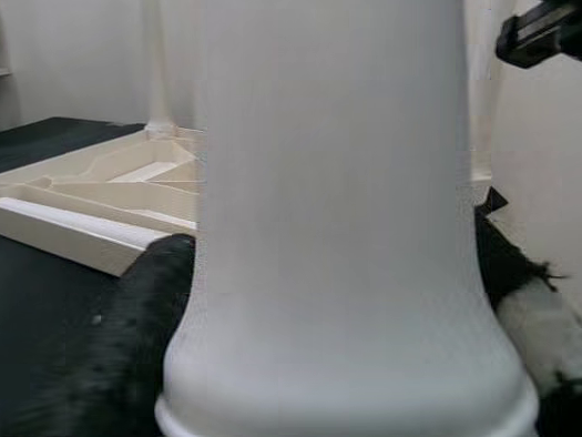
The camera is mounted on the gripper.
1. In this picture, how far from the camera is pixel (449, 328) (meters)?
Approximately 0.063 m.
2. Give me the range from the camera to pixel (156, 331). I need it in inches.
Approximately 2.6 in.
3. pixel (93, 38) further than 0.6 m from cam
Yes.
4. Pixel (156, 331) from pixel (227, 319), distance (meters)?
Approximately 0.012 m.
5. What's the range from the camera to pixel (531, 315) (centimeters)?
Approximately 6.4 cm.
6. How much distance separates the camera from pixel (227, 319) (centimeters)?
Approximately 6.1 cm.
